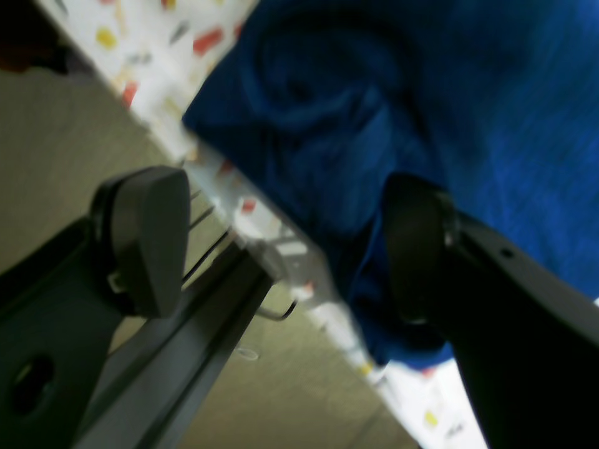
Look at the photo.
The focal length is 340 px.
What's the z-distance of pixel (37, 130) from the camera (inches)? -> 41.5 inches
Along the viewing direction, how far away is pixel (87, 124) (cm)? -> 102.1 centimeters
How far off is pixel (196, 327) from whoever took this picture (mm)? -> 242 millimeters
